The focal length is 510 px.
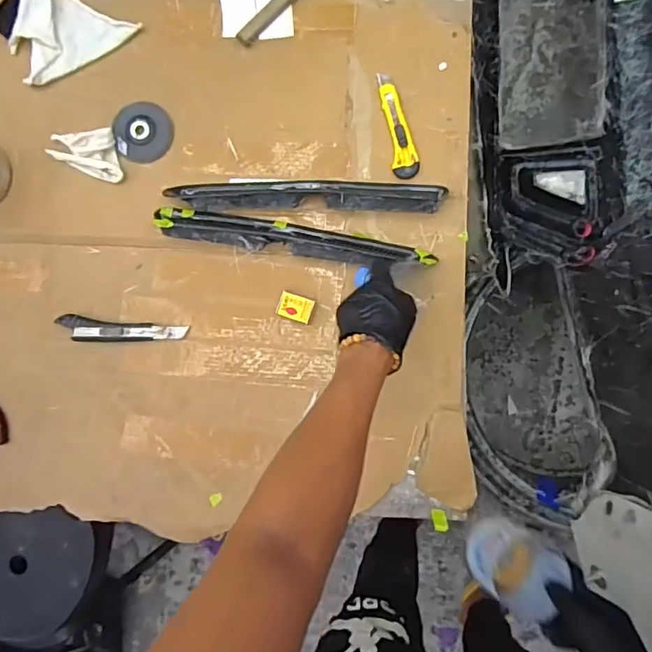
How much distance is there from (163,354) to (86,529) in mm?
377

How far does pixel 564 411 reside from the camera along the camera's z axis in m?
1.241

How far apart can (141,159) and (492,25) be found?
2.507ft

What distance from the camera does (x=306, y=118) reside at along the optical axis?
2.516 feet

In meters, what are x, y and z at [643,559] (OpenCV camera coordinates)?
(0.253, 0.182, 0.423)

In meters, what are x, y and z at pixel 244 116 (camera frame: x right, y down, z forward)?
(-0.126, -0.327, 0.768)

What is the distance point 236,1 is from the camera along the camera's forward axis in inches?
29.74

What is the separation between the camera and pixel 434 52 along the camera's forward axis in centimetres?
72.8

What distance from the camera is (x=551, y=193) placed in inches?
36.25

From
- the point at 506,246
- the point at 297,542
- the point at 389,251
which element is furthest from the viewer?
the point at 506,246

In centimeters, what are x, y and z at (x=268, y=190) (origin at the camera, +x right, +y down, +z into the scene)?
(-8.3, -20.0, 73.1)

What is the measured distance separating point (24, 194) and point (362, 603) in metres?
0.785

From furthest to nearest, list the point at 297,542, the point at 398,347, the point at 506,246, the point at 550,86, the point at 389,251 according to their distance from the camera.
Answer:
the point at 550,86
the point at 506,246
the point at 389,251
the point at 398,347
the point at 297,542

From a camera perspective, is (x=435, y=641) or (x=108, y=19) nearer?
(x=108, y=19)

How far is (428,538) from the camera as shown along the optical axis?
132.5 cm

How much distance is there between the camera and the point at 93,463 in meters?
0.802

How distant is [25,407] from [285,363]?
40.6 cm

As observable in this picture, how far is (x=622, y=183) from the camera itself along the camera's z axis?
98.0 cm

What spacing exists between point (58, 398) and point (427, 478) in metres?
0.562

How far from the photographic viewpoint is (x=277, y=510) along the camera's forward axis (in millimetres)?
388

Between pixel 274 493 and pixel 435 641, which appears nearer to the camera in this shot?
pixel 274 493

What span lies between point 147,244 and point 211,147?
0.589ft

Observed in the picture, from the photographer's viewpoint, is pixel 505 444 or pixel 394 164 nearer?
pixel 394 164
